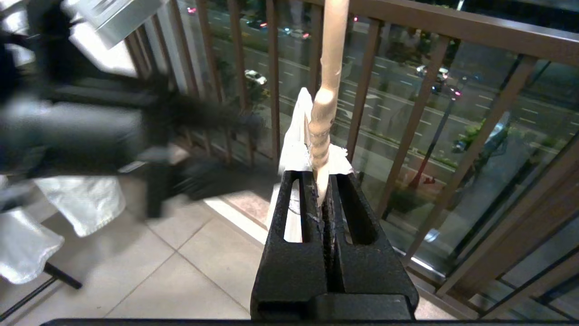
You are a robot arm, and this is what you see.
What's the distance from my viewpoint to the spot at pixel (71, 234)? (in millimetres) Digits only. 1481
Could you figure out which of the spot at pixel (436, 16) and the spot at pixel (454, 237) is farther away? spot at pixel (454, 237)
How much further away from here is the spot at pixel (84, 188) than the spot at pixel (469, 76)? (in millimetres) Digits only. 414
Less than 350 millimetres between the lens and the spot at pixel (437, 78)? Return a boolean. False
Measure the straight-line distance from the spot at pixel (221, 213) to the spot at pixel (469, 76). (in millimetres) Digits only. 1162
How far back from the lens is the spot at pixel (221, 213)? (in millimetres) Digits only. 1401
